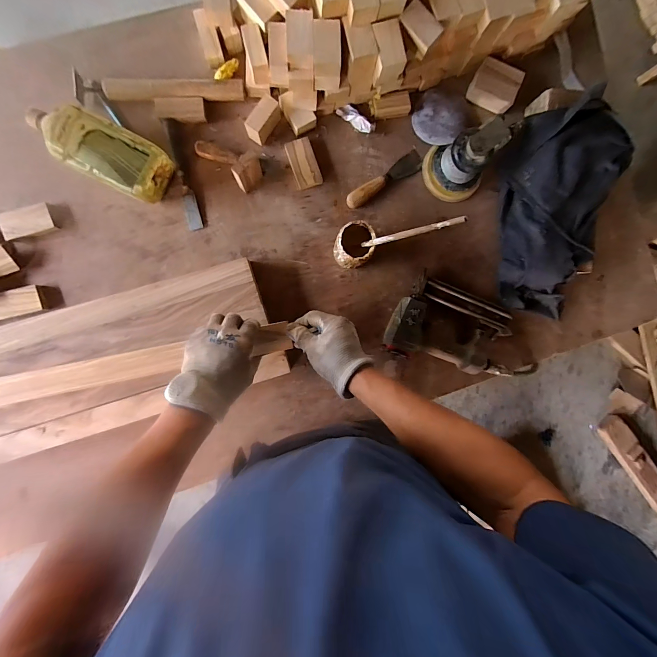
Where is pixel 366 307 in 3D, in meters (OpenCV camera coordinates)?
(0.074, -0.040, 0.609)

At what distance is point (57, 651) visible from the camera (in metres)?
0.235

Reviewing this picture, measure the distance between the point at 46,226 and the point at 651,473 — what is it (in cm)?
230.6

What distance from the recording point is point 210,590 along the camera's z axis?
7.86 inches

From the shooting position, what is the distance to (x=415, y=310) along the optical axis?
1.849ft

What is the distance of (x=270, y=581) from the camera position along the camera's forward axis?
0.196 meters

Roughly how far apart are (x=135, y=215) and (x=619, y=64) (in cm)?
199.9

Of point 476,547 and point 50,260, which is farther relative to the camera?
point 50,260

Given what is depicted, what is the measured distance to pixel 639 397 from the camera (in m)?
1.424

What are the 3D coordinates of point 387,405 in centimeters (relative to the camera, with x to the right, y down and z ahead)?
(7.7, 10.0, 40.7)

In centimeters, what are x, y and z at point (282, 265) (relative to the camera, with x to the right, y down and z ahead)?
(-8.7, -11.9, 59.2)

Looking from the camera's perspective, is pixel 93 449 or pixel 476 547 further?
pixel 93 449

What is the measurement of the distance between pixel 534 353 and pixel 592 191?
30.9cm

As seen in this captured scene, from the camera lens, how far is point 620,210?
602 mm

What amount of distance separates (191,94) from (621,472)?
7.068ft

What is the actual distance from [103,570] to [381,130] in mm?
732

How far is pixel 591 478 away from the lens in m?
1.495

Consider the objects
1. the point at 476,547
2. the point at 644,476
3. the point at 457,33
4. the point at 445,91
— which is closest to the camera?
the point at 476,547

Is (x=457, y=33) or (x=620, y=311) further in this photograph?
(x=620, y=311)

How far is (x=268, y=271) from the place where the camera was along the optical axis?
59.0 centimetres

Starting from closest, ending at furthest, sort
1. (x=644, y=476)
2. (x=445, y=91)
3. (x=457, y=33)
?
(x=457, y=33)
(x=445, y=91)
(x=644, y=476)

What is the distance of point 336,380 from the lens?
0.435m

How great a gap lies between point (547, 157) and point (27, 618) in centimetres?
86.2
